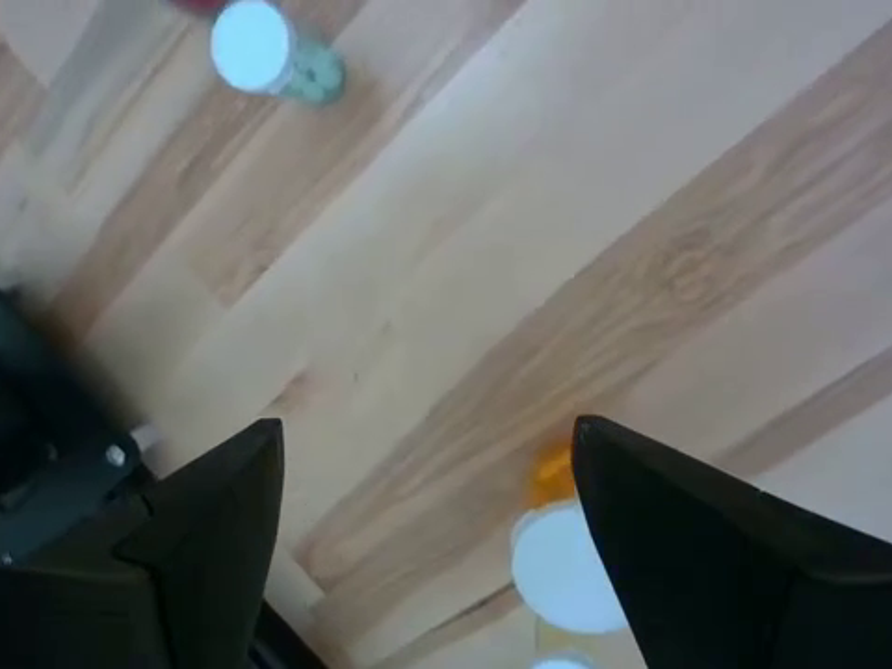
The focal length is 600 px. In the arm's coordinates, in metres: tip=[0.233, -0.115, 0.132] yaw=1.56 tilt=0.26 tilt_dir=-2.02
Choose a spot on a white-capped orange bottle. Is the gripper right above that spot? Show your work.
White-capped orange bottle: at (562, 547)
Going straight down, the gripper lands at: (482, 306)
Offset right in the image ≈ 0.032 m
Offset up in the image ≈ -0.064 m
Image right, in the arm's axes = (cos(yaw), sin(yaw)) = (cos(1.56), sin(1.56)) = (0.011, 1.000)
Image up, in the arm's axes = (-sin(yaw), cos(yaw)) = (-1.000, 0.011)
Move = offset right × image right + offset up × image up = 0.032 × (0.011, 1.000) + (-0.064) × (-1.000, 0.011) = (0.064, 0.031) m
New position = tip + move = (0.233, -0.115) + (0.064, 0.031) = (0.297, -0.084) m
Distance to move = √(0.064² + 0.031²) = 0.071 m
Lined up (within 0.02 m)? 0.071 ≥ 0.02, so no
